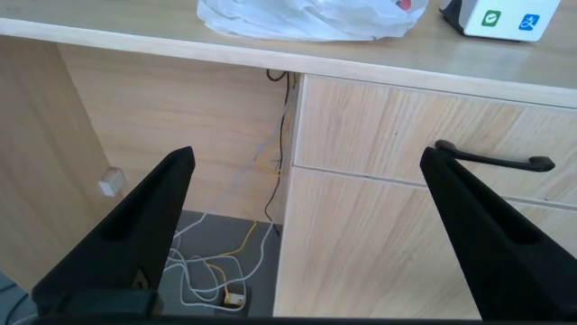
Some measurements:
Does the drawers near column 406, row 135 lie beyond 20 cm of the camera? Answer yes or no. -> Yes
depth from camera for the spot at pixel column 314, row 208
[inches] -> 16.7 in
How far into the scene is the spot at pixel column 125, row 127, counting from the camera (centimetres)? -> 101.6 cm
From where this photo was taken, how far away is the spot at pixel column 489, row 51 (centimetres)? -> 32.4 cm
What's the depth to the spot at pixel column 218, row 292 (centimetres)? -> 104.2 cm
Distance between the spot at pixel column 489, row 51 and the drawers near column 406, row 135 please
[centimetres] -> 13.1 cm
